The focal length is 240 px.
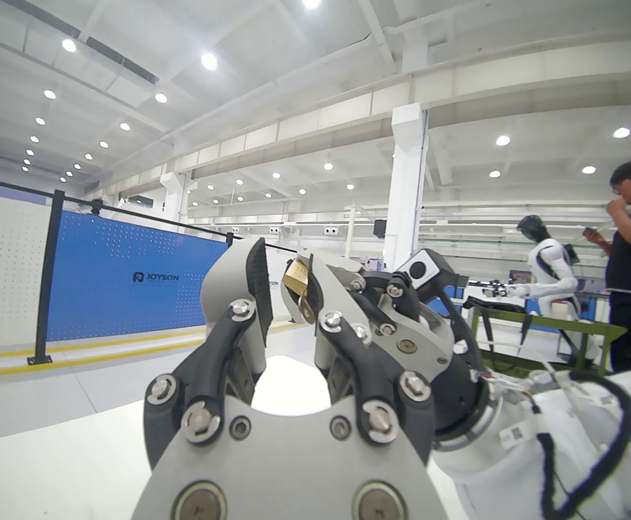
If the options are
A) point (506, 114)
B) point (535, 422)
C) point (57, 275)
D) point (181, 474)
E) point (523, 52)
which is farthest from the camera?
point (506, 114)

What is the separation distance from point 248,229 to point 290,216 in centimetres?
147.7

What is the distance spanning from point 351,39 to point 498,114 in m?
2.748

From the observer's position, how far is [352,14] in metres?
3.253

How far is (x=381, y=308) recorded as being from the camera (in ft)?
0.569

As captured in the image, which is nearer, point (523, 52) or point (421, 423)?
point (421, 423)

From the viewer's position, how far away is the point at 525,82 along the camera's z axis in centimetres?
269.6

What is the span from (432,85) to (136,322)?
15.859 ft

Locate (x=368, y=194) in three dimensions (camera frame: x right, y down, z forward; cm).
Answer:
(196.7, -190.7, 656.5)

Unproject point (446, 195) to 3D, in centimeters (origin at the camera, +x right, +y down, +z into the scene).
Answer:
(379.5, -173.7, 592.4)

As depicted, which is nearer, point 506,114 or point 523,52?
point 523,52

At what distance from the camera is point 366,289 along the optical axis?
0.589 ft

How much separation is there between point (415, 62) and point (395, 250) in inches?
119.36

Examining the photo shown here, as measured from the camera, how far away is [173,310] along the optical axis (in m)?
2.196

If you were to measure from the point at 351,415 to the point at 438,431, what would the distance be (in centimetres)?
18.7

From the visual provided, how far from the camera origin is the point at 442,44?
343.0 cm

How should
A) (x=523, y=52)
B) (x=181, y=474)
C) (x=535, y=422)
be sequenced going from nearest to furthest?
(x=181, y=474)
(x=535, y=422)
(x=523, y=52)

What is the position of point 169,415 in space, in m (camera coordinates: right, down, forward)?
(-0.040, 0.047, 0.070)

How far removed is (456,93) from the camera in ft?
10.339

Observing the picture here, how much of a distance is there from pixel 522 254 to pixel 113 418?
7.695 metres

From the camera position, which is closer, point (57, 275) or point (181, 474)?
point (181, 474)

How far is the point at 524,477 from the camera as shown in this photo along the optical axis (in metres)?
0.166

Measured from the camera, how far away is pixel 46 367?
1374 millimetres
